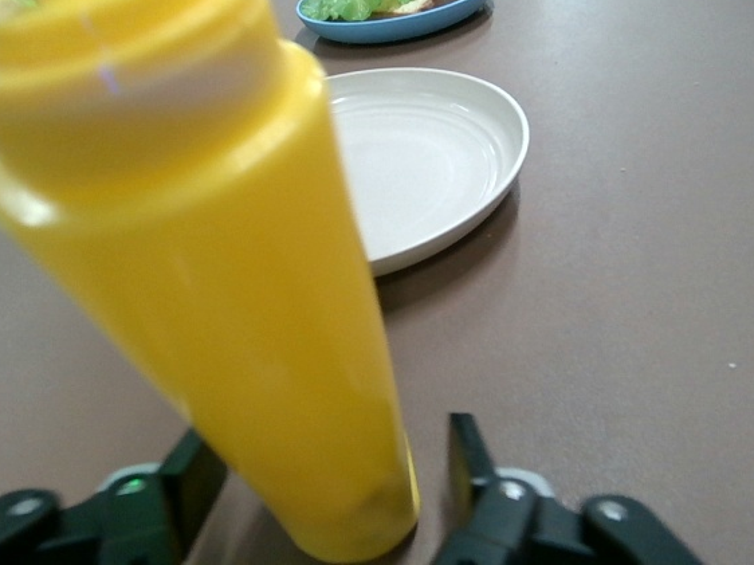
How far is the cream plate at [432, 141] in front of your fingers, counting only the direction they point? Round it.
0.15 m
How far is the cream plate at [432, 141] laterally from where the fingertips are? Round it.
0.05 m to the right
Could you estimate how far the yellow bottle at [164, 169] is from the fingertips of the gripper? Round it.
0.12 m
Which way, up or down in its own camera frame, should the end effector shift to point directly at the cream plate at [432, 141]?
Up
